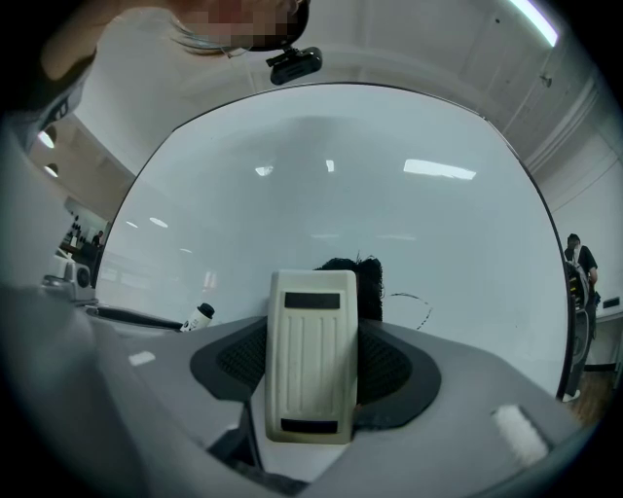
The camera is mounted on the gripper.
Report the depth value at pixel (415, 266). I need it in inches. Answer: I'd say 4.7 inches.
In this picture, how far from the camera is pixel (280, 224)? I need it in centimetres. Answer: 14.8 centimetres from the camera.
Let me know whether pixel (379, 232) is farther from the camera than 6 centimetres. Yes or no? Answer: Yes
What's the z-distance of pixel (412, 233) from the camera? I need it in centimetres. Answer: 12.8 centimetres.
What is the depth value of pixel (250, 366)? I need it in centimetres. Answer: It's roughly 6.0 centimetres from the lens.
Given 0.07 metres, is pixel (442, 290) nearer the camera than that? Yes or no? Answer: No
